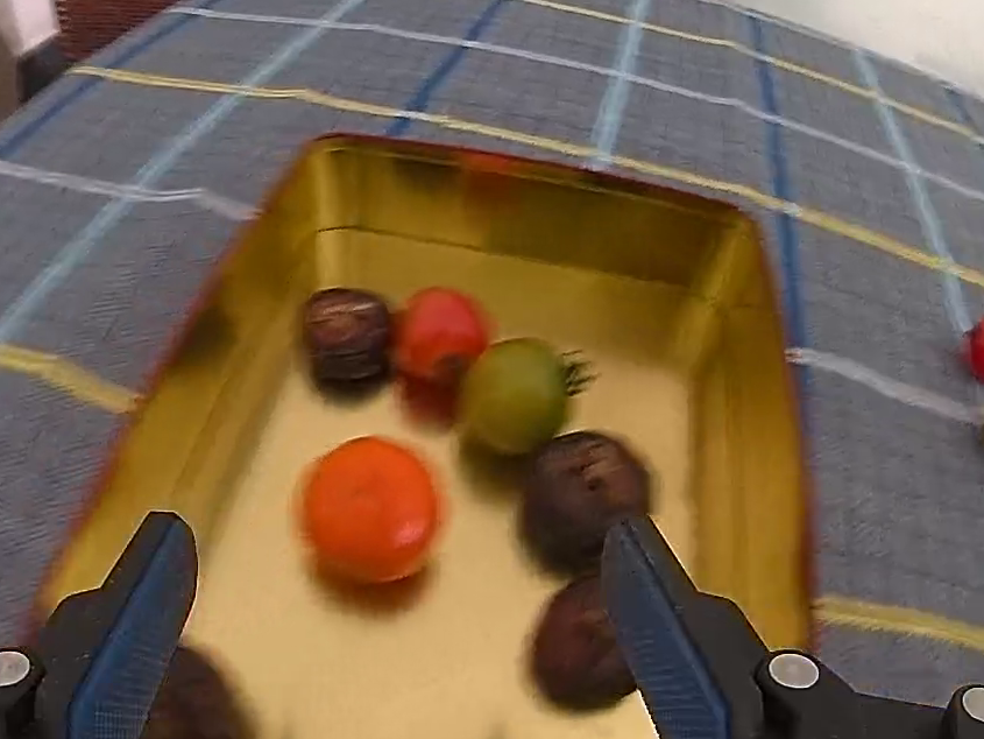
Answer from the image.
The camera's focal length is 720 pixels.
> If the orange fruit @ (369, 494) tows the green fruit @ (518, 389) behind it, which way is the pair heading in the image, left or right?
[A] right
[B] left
B
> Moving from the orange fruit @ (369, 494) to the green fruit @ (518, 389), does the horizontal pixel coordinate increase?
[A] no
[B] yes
B
